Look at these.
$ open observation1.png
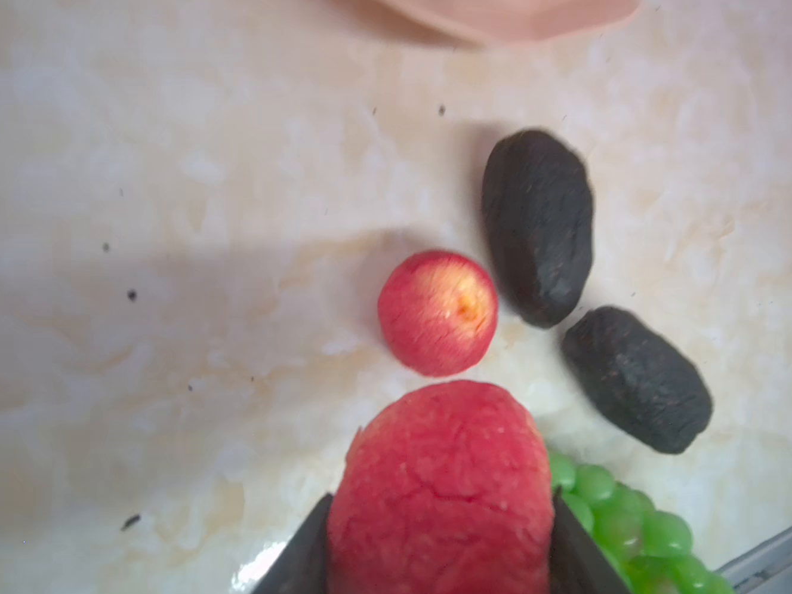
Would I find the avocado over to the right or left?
right
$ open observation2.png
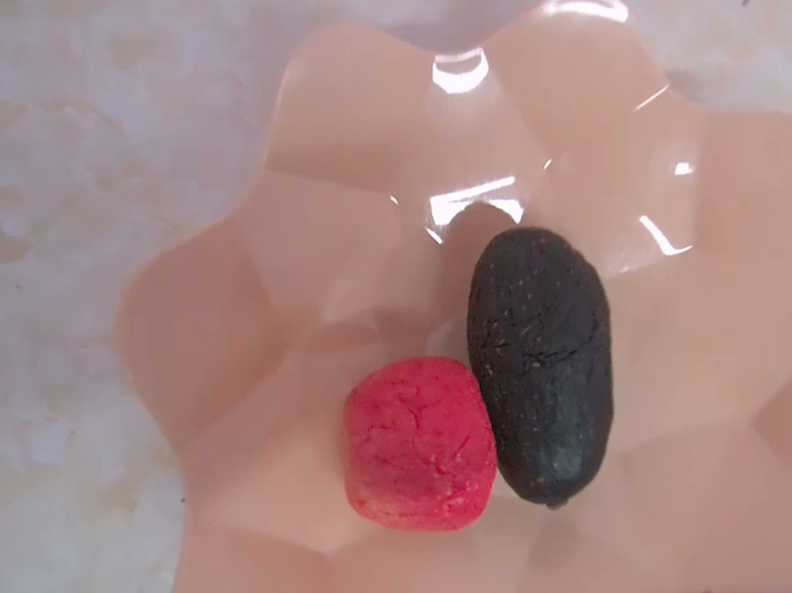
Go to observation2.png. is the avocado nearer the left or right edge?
right
